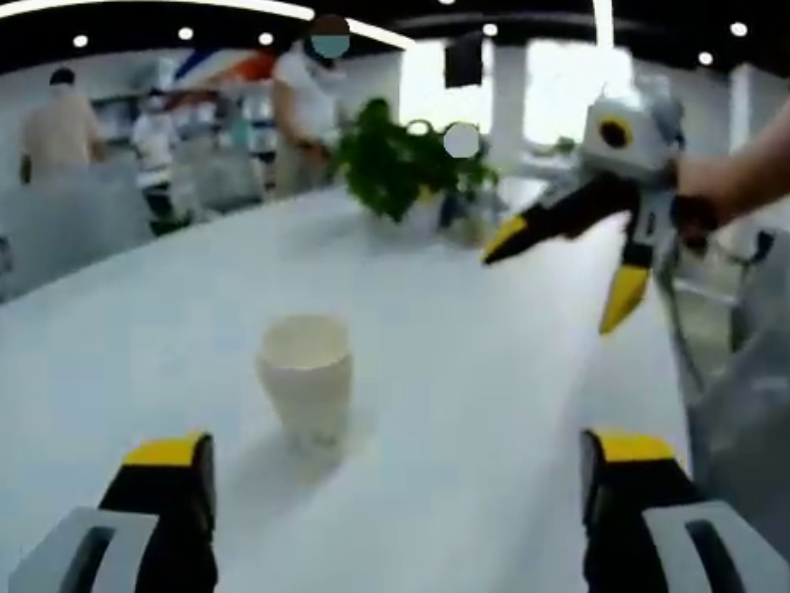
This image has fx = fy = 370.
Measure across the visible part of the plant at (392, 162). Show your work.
Physical span ≈ 32.5 cm
Opposite edges: (341, 139), (474, 199)
Span in pixels = √((474 − 341)² + (199 − 139)²) = 146 px
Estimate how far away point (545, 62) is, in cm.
406.8
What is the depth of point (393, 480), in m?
0.27
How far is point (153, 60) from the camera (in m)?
3.53
